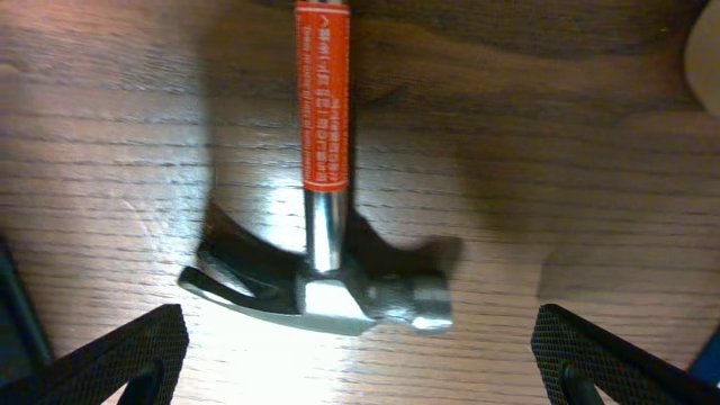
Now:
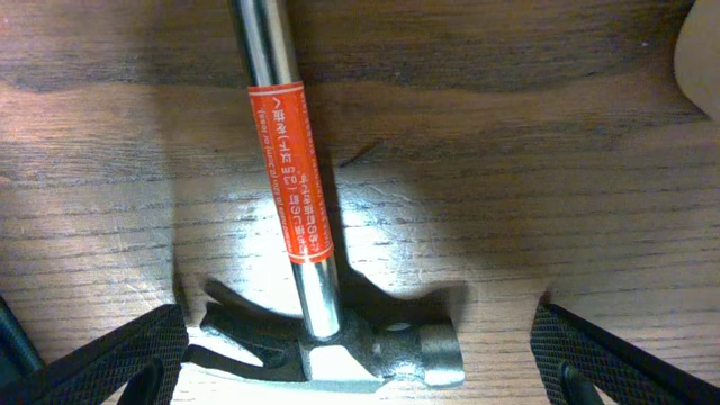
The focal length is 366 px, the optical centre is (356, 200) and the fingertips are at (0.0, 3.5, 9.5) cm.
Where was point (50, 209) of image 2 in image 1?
[55, 109]
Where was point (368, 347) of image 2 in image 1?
[364, 288]
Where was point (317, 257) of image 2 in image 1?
[334, 186]
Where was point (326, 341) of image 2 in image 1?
[326, 275]
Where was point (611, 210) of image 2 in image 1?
[604, 186]
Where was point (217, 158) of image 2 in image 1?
[244, 79]
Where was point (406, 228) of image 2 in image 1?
[415, 178]
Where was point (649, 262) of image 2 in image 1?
[626, 241]
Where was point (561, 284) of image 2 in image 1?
[548, 252]
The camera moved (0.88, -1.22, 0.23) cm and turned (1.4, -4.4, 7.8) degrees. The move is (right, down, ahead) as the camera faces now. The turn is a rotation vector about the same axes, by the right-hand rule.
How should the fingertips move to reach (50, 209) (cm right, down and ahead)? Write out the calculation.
In image 1: (55, 109)
Lens distortion: small
With the camera's turn undone = (55, 109) rotated by (-1.4, 4.4, -7.8) degrees = (92, 161)
Shift in y = 161 - 209 = -48 px
Pixels from centre = 161 - 200 = -39 px
Depth = (focal length * move down - pixels from centre * move ahead) / shift = (366 * (-1.22) - (-39) * 0.23) / (-48) = (-446.52 - (-8.97)) / (-48) = -437.55 / (-48) = 9.1 cm
Right of the camera = (x - centre x) * depth / focal length = (50 - 356) * 9.1 / 366 = -7.6 cm
Down from the camera = (y - centre y) * depth / focal length = (209 - 200) * 9.1 / 366 = 0.2 cm
From the fingertips = (right, down, depth) - fingertips = (-7.6, 0.2, 9.1) - (0.0, 3.5, 9.5) = (-7.6, -3.3, -0.4) cm
Between the fingers? no
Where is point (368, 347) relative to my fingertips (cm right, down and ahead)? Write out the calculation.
In image 1: (364, 288)
Lens distortion: small
With the camera's turn undone = (364, 288) rotated by (-1.4, 4.4, -7.8) degrees = (405, 294)
Shift in y = 294 - 347 = -53 px
Pixels from centre = 294 - 200 = 94 px
Depth = (focal length * move down - pixels from centre * move ahead) / shift = (366 * (-1.22) - 94 * 0.23) / (-53) = (-446.52 - 21.62) / (-53) = -468.14 / (-53) = 8.8 cm
Right of the camera = (x - centre x) * depth / focal length = (368 - 356) * 8.8 / 366 = 0.3 cm
Down from the camera = (y - centre y) * depth / focal length = (347 - 200) * 8.8 / 366 = 3.5 cm
From the fingertips = (right, down, depth) - fingertips = (0.3, 3.5, 8.8) - (0.0, 3.5, 9.5) = (0.3, 0.0, -0.7) cm
Between the fingers? yes
